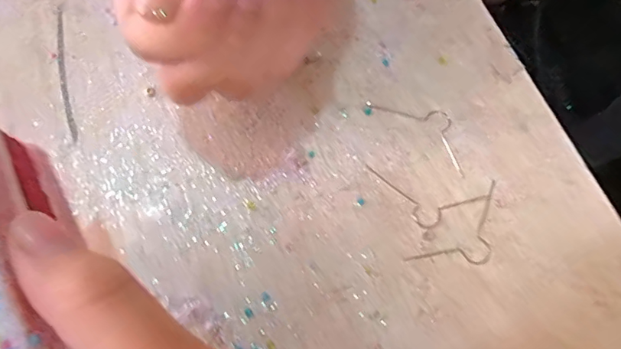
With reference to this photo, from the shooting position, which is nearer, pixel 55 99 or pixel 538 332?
pixel 538 332

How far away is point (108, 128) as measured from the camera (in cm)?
18.2

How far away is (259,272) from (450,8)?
0.144 m

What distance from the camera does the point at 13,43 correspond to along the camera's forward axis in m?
0.200

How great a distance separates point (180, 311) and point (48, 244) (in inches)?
2.43

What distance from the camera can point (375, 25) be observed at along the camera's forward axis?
0.210 meters

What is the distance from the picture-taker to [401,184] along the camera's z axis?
0.177m

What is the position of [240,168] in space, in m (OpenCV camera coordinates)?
(-0.026, -0.002, 0.178)

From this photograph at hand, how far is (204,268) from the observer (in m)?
0.161

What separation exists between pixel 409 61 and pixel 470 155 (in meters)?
0.048

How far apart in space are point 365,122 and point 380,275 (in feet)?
0.196

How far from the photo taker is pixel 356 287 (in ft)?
0.523

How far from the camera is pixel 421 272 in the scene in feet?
0.532

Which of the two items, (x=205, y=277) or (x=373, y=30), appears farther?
(x=373, y=30)

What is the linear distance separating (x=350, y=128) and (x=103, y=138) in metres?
0.094

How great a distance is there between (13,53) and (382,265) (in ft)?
0.567

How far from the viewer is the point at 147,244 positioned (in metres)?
0.163

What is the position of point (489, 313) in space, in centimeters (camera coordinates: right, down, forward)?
(5.8, 4.5, 15.7)

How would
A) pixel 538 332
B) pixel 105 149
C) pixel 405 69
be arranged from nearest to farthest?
1. pixel 538 332
2. pixel 105 149
3. pixel 405 69

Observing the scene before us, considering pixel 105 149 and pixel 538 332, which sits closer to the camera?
pixel 538 332

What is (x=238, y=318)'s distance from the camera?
0.503 ft

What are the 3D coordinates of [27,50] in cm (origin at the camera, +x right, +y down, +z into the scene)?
(-11.9, -5.2, 19.9)

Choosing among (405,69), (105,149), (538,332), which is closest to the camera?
(538,332)
